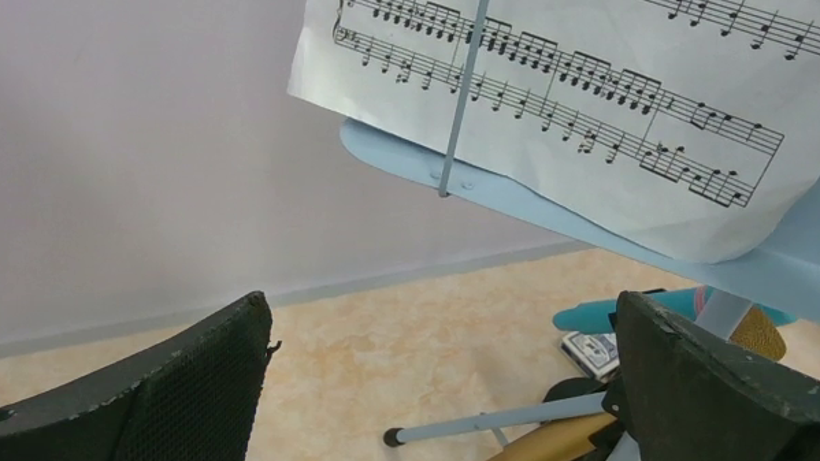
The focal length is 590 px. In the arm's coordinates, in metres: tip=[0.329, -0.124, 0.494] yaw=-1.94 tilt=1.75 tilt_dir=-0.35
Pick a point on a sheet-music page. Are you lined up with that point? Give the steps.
Sheet-music page: at (697, 21)
Going straight down, the gripper lands: below the image
Error right in the image: about 0.079 m
Error up in the image: about 0.092 m
Image right, in the arm's axes = (cos(yaw), sin(yaw)) = (cos(-1.94), sin(-1.94)) = (-0.361, -0.933)
Image up, in the arm's axes = (-sin(yaw), cos(yaw)) = (0.933, -0.361)
Move = error right * image right + error up * image up = 0.079 * (-0.361, -0.933) + 0.092 * (0.933, -0.361) = (0.057, -0.107) m
New position = tip + move = (0.329, -0.124) + (0.057, -0.107) = (0.386, -0.231) m
Distance to move = sqrt(0.057^2 + (-0.107)^2) = 0.121 m
Lined up (within 0.02 m)? 0.121 >= 0.02, so no
